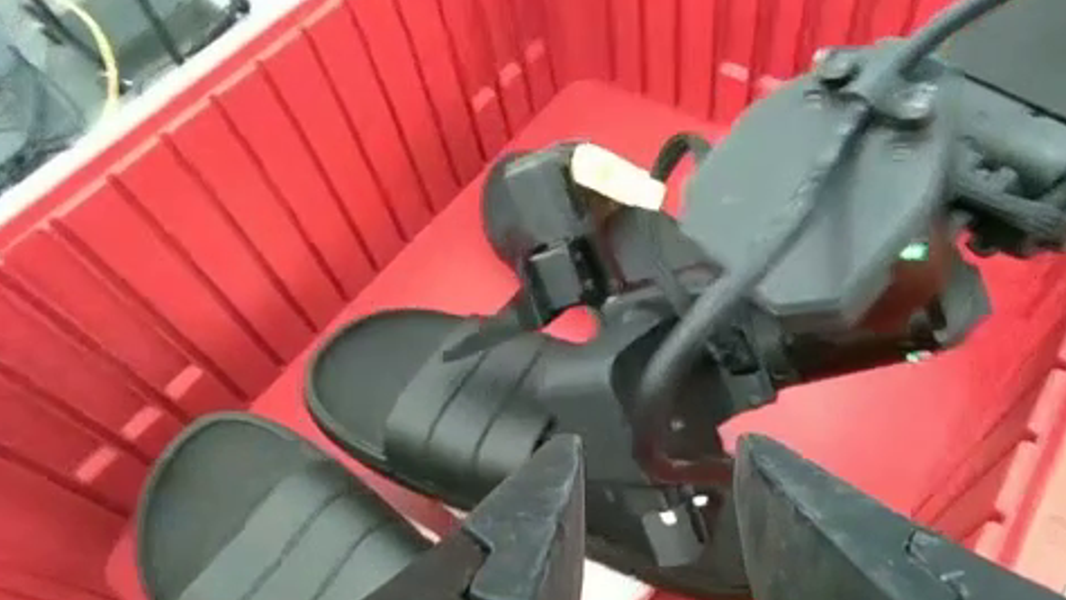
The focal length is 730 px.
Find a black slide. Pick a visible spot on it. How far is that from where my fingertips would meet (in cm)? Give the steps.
Where the fingertips would meet: pixel (660, 457), depth ≈ 11.0 cm
Black slide: pixel (268, 535), depth ≈ 30.9 cm
Ahead = object depth - fingertip depth = 30.9 - 11.0 = 19.9 cm
Right of the fingertips ≈ -14.8 cm
Down from the fingertips ≈ 6.9 cm
Distance = sqrt(ahead^2 + right^2 + down^2) = sqrt(19.9^2 + (-14.8)^2 + 6.9^2) = 25.7 cm
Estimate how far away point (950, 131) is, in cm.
17.6
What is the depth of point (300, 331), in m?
0.49
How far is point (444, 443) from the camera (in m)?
0.31
